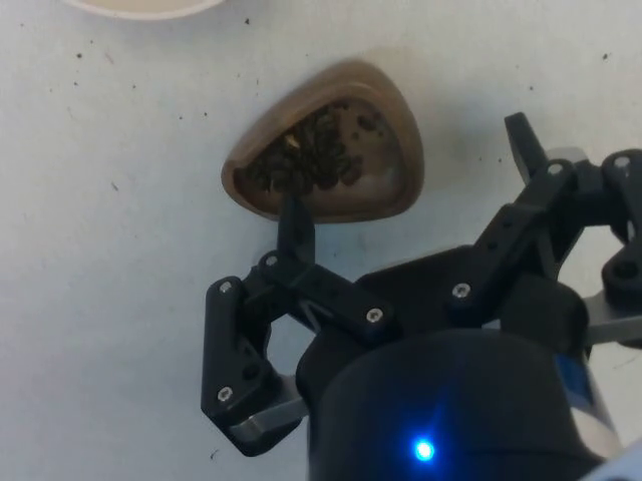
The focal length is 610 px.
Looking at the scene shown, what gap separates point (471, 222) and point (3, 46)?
0.789ft

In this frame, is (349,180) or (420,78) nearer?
(420,78)

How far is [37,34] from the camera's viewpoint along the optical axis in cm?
27.4

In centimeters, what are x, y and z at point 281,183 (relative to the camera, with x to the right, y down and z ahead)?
(-2.0, -3.3, 30.0)

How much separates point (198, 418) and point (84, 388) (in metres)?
0.083

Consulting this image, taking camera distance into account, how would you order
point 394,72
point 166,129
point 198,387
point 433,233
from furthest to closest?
point 198,387 → point 433,233 → point 166,129 → point 394,72

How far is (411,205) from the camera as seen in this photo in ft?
1.043

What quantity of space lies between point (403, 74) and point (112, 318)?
0.239m

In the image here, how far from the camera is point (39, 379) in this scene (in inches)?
17.12

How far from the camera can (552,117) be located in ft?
0.921

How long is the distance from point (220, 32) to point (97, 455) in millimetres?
370

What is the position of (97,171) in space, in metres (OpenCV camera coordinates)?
(-0.117, -0.041, 0.318)

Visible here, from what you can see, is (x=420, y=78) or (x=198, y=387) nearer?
(x=420, y=78)

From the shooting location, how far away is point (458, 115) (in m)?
0.284

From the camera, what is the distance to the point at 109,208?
33.3cm

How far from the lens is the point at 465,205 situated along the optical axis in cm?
31.5

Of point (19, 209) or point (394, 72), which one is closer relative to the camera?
point (394, 72)

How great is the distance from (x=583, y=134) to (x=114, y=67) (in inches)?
8.58

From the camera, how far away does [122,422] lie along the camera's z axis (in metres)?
0.461

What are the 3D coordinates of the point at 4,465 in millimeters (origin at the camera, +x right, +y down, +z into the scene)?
(-266, 179, 514)

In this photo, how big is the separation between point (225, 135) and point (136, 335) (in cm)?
16.6

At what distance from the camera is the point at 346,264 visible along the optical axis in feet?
1.137

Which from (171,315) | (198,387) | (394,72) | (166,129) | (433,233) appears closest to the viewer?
(394,72)
